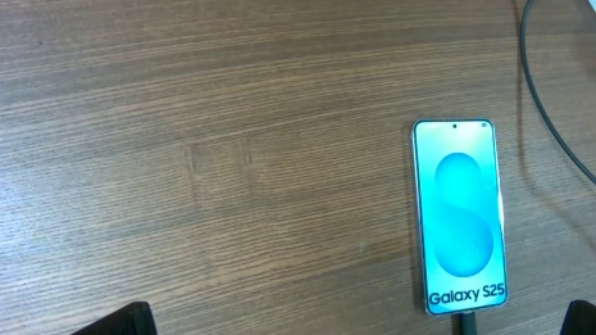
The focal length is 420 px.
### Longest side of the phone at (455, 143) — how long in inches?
Approximately 5.7 inches.

